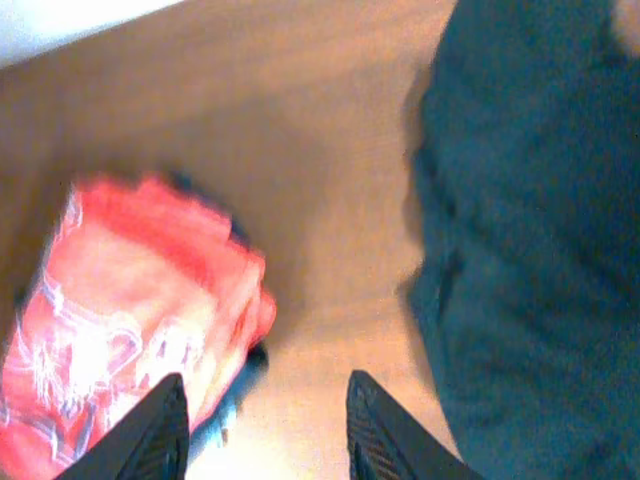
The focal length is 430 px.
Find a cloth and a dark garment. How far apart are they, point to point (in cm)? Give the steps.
Cloth: at (152, 307), depth: about 33.7 cm
Dark garment: at (552, 295), depth: about 38.2 cm
Gap across the image: about 34.2 cm
Depth gap = 38.2 - 33.7 = 4.5 cm
Distance = sqrt(gap across the image^2 + depth gap^2) = sqrt(34.2^2 + 4.5^2) = 34.5 cm
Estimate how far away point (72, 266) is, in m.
0.335
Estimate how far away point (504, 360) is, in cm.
38.8
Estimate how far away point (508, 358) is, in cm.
38.8
